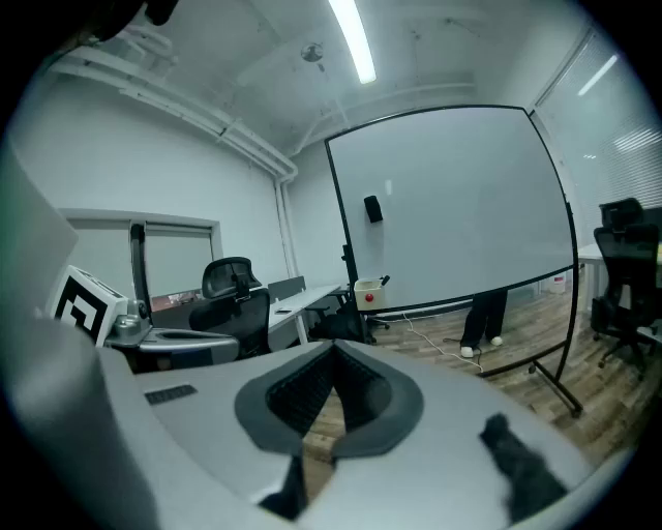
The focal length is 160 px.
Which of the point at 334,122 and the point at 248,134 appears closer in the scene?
the point at 248,134

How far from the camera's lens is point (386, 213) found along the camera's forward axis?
62.4 cm

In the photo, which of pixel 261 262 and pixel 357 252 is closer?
pixel 357 252

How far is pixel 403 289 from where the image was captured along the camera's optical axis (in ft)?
2.04

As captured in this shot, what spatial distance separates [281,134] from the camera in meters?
2.25

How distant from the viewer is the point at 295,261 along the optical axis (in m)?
2.64

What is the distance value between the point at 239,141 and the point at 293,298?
86.11 inches

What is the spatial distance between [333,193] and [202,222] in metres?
1.96

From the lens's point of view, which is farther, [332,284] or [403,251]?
[332,284]

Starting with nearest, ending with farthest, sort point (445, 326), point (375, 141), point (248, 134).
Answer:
point (375, 141)
point (248, 134)
point (445, 326)

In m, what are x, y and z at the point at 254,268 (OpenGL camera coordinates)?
(-0.998, -0.050, -1.854)

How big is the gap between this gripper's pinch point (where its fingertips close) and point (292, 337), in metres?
2.29

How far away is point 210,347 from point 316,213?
8.755 ft

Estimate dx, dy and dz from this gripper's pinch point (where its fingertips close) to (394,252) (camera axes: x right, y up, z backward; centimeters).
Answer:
(25.9, 10.5, -51.9)

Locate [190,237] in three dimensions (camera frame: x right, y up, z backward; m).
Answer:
(-1.473, 0.279, -1.269)

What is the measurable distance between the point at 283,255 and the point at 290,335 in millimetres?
1240

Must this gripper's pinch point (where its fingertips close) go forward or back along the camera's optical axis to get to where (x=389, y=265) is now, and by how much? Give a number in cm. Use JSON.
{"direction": "forward", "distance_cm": 53.0}

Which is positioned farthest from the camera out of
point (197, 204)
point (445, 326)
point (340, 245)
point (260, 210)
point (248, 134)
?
point (340, 245)

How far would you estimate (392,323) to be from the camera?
232.2 centimetres

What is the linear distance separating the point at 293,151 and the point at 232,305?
2702 mm

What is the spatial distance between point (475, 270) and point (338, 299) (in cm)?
158.7

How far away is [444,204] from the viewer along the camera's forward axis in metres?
0.53

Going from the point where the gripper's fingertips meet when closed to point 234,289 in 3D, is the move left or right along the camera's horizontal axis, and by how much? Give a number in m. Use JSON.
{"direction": "left", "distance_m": 0.488}

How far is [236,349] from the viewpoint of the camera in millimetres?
151

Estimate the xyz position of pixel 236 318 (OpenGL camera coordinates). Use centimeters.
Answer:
(-51.7, -28.5, -72.8)

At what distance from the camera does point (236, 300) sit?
69.4cm

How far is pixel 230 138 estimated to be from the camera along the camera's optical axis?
1377mm
